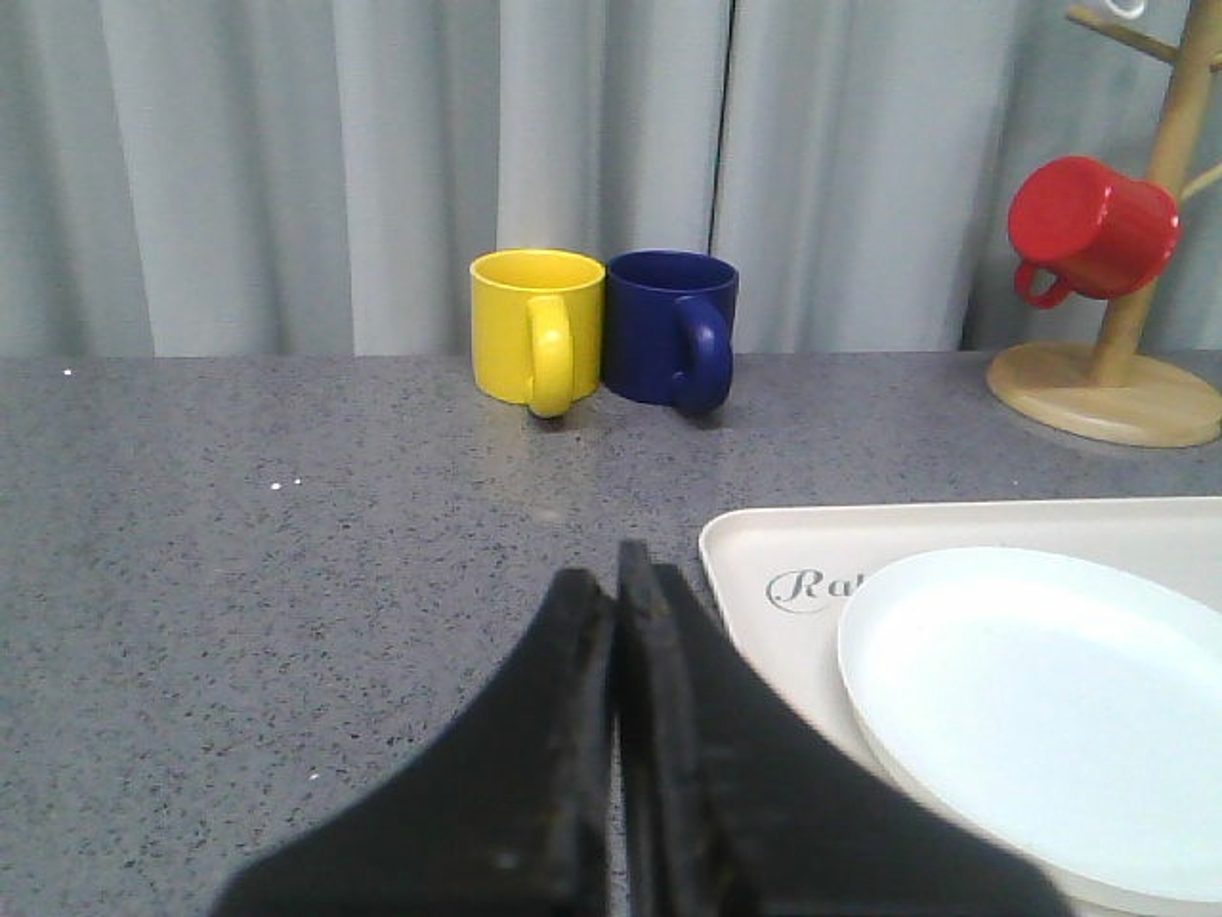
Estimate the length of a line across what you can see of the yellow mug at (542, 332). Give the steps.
Physical size ≈ 8.4 cm
Edge pixels: (472, 332), (600, 332)
Size in pixels = 600 − 472 = 128 px
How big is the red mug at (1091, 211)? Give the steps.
Physical size ≈ 8.8 cm
Edge pixels: (1086, 157), (1101, 299)
Size in pixels = √((1101 − 1086)² + (299 − 157)²) = 143 px
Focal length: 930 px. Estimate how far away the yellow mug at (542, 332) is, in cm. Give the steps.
Depth = focal length × physical size ÷ size in pixels = 930 × 8.4 ÷ 128 = 61.0 cm
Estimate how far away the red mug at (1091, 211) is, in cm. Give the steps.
Depth = focal length × physical size ÷ size in pixels = 930 × 8.8 ÷ 143 = 57.2 cm
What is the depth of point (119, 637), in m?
0.397
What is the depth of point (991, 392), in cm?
65.3
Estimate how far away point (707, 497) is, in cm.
51.6
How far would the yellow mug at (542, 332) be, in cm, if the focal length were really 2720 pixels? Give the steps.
Depth = focal length × physical size ÷ size in pixels = 2720 × 8.4 ÷ 128 = 178.5 cm
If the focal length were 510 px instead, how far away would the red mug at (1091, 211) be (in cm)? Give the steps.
Depth = focal length × physical size ÷ size in pixels = 510 × 8.8 ÷ 143 = 31.4 cm
